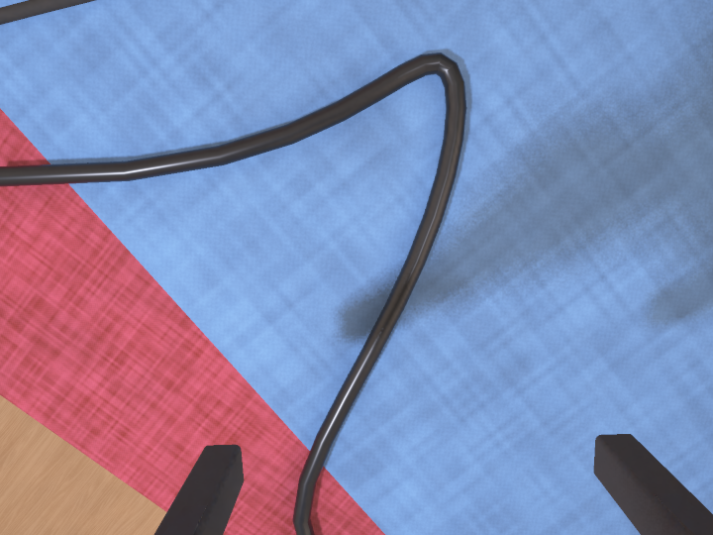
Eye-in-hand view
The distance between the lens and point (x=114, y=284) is 17.1cm.
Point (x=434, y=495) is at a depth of 18.5cm.
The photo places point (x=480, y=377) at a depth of 17.8cm.
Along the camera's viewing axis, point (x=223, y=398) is 17.8cm out.
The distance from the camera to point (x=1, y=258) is 16.9cm.
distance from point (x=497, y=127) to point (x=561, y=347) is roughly 8.0cm
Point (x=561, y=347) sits 17.7cm from the camera.
